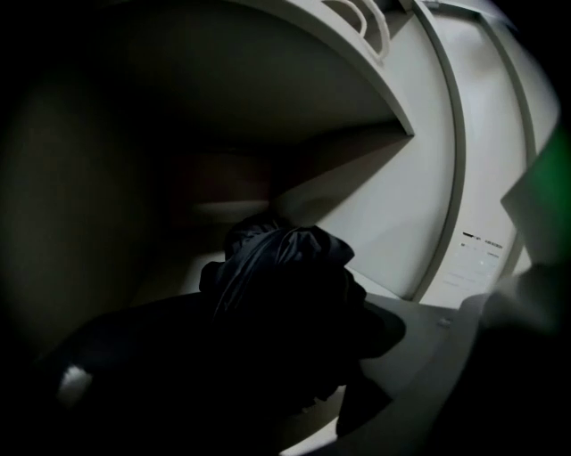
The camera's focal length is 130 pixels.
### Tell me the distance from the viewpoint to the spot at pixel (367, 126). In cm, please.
13.2 cm

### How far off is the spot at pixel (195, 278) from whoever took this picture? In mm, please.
158 mm

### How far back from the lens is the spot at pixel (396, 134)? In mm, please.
106 mm

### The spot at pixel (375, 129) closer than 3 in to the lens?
Nope

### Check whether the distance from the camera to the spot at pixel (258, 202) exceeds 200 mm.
Yep

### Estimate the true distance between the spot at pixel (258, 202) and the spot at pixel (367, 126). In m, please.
0.329 m

